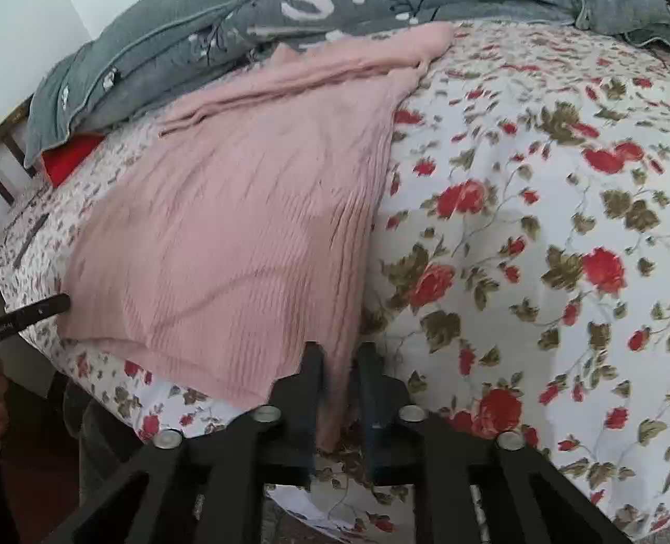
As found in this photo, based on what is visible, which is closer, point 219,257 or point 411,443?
point 411,443

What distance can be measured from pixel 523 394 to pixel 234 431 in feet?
0.314

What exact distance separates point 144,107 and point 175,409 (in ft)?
2.659

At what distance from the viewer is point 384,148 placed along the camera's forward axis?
0.170 m

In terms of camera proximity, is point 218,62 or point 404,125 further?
point 218,62

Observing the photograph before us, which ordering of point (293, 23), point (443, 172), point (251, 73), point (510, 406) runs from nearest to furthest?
1. point (510, 406)
2. point (443, 172)
3. point (293, 23)
4. point (251, 73)

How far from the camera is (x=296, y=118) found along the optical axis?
0.250 meters

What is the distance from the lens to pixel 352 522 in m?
0.107

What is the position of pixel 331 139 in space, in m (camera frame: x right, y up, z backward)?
(-0.003, 0.090, -0.206)

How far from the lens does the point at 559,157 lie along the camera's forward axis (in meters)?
0.121

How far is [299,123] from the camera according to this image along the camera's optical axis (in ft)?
0.789

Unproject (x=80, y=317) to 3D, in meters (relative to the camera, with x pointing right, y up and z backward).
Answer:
(-0.243, -0.044, -0.233)

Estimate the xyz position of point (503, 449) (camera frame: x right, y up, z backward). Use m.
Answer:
(0.041, -0.043, -0.061)

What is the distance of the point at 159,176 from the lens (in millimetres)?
281

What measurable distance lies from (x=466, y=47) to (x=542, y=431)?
38.8 centimetres

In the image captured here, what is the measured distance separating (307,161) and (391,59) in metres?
0.156

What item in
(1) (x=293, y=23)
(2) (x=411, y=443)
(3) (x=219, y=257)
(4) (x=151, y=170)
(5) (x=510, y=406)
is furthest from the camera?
(1) (x=293, y=23)

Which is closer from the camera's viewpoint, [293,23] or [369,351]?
[369,351]

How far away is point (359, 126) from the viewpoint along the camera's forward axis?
0.659 ft

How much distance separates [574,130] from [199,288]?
23.1cm

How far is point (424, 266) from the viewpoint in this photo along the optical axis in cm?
12.7

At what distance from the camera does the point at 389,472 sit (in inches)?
2.57

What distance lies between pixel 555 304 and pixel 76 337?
14.23 inches
